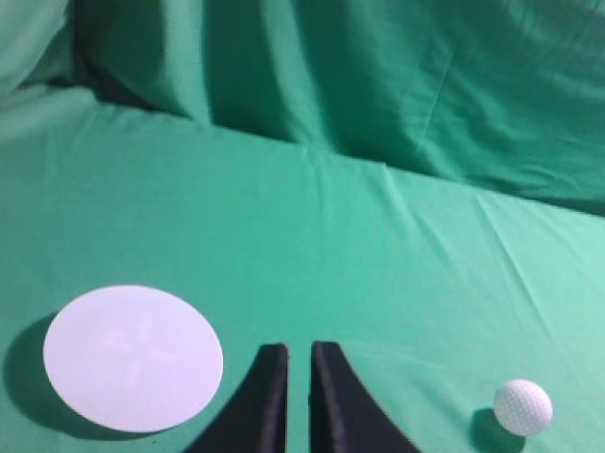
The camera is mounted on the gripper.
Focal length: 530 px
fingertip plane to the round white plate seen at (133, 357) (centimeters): 20.9
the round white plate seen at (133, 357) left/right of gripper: left
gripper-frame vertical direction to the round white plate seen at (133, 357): down
